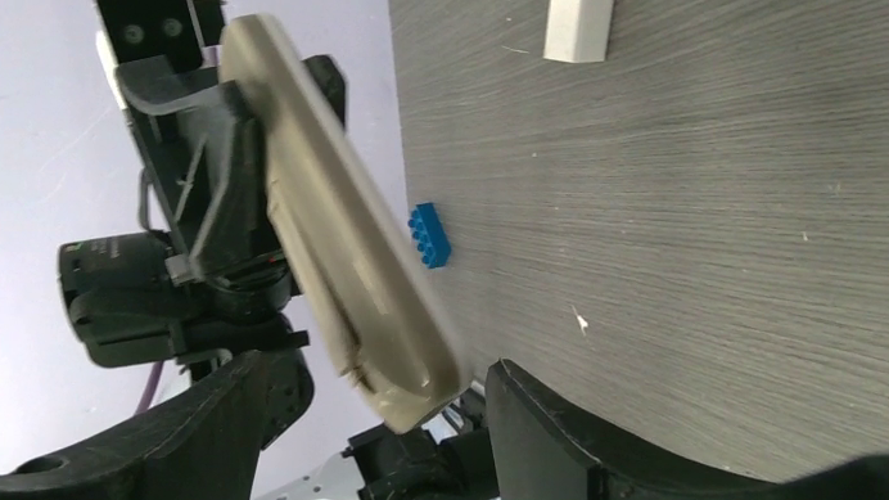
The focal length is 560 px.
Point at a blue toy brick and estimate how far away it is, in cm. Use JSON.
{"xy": [427, 232], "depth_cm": 58.5}
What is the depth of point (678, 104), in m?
0.284
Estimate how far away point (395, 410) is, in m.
0.151
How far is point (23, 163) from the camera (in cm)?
60.1
